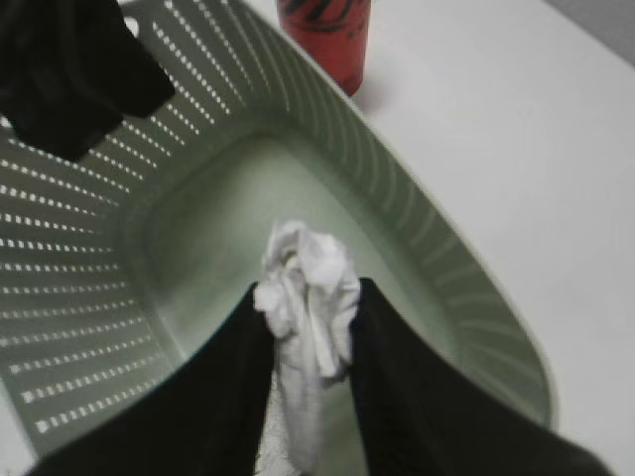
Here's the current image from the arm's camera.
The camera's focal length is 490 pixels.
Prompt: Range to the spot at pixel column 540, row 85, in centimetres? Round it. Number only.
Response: 34

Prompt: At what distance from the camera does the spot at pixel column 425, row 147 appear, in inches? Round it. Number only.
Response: 13

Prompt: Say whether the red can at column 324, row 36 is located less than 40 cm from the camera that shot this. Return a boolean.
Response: true

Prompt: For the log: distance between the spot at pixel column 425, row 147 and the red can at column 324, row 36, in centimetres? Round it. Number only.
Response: 10

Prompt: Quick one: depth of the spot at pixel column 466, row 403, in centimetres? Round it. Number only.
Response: 7

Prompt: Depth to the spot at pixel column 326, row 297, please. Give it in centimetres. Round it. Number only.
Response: 11

